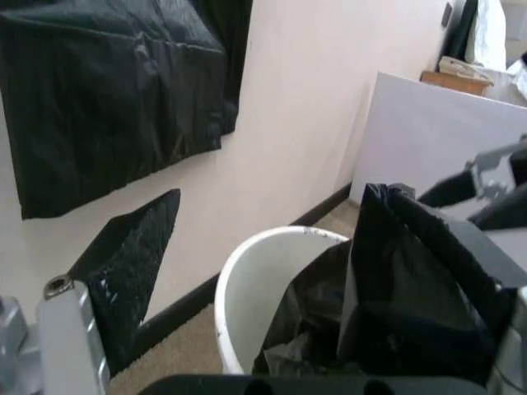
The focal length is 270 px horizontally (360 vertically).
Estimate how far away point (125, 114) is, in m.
0.299
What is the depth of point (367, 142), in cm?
110.5
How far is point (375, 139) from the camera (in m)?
1.082
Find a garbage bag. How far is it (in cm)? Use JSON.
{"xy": [118, 267], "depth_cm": 8.0}
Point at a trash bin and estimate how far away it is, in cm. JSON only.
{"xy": [257, 275], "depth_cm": 38.1}
